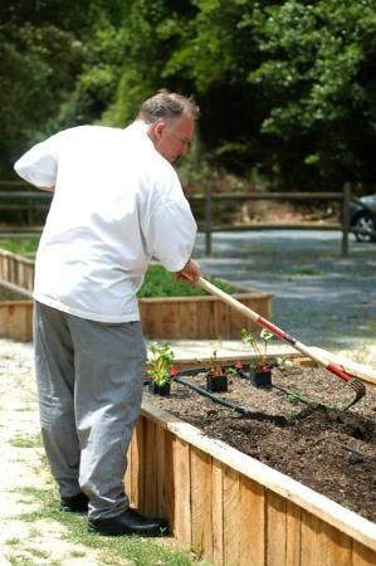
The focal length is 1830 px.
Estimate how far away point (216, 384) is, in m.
9.099
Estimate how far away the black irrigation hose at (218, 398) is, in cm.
871.7
